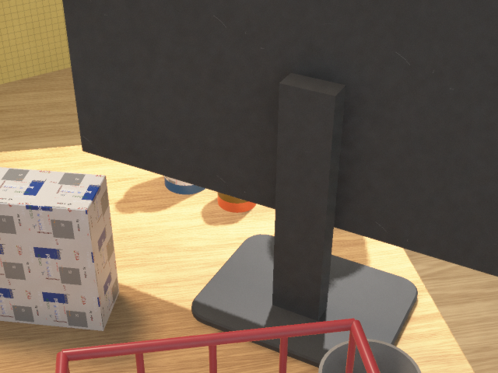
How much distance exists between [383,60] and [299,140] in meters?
0.11

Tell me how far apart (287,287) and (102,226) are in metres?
0.21

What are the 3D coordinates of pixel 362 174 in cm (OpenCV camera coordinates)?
(10.9, -1.2, 73.0)

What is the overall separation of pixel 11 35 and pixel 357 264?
271.9cm

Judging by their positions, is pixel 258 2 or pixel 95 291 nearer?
pixel 258 2

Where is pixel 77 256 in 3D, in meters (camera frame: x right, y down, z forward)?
(-0.172, 0.070, 0.763)

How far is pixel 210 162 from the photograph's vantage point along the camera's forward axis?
81.5 centimetres

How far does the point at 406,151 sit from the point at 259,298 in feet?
0.84

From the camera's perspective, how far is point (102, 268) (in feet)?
2.61

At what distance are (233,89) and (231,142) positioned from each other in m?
0.06

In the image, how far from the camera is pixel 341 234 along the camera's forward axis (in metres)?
0.96

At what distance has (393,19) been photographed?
2.092ft

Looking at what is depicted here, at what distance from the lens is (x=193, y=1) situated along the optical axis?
723 mm

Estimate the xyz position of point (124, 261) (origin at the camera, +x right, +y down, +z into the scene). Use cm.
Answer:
(-15.1, 9.1, 91.7)

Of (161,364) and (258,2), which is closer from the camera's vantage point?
(258,2)

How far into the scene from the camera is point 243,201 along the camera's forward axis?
0.99 meters

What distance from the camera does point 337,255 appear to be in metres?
0.93

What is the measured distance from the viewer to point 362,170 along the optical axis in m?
0.73

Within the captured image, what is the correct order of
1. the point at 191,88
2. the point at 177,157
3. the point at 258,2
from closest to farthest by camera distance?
the point at 258,2
the point at 191,88
the point at 177,157

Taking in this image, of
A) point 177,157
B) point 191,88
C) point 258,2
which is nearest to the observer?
point 258,2

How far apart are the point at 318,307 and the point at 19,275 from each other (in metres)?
0.32

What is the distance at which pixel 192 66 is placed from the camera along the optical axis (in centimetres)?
76.2
